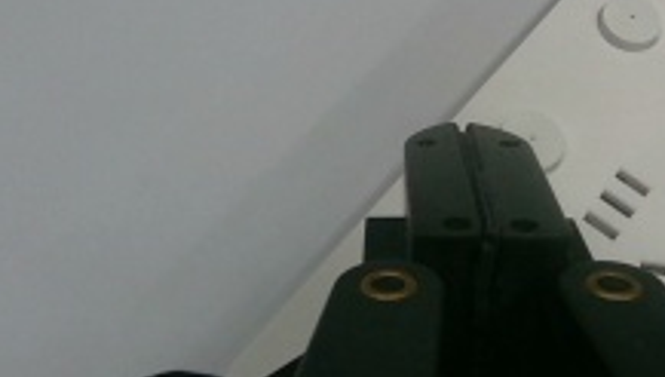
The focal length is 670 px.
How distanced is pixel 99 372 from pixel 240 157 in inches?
2.39

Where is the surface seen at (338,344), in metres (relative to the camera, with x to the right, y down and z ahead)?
(0.001, 0.016, 0.067)

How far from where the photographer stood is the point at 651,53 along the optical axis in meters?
0.146

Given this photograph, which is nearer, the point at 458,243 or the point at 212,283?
the point at 458,243

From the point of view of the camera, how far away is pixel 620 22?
14.7cm

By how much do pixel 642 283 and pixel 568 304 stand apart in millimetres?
10

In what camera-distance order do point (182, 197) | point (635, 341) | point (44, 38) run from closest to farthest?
point (635, 341) → point (182, 197) → point (44, 38)

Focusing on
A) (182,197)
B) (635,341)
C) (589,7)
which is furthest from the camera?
(182,197)

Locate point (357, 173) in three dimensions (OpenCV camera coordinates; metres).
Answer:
(0.007, -0.004, 0.172)

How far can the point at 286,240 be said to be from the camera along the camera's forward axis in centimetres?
16.5

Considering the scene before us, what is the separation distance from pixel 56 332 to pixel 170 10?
9.4cm

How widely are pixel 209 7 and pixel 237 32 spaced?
1.2 centimetres

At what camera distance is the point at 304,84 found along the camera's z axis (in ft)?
0.606

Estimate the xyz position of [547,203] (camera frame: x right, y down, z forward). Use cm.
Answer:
(2.9, 0.2, 8.8)

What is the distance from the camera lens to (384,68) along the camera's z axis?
18.5 centimetres

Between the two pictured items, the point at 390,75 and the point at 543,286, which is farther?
the point at 390,75

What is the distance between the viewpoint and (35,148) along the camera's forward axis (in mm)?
181

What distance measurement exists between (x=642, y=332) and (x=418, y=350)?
0.024 meters

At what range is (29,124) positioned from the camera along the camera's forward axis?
0.184m

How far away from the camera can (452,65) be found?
7.26 inches

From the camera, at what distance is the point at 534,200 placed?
0.290 feet

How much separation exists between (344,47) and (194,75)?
42mm

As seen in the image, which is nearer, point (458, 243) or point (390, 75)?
point (458, 243)
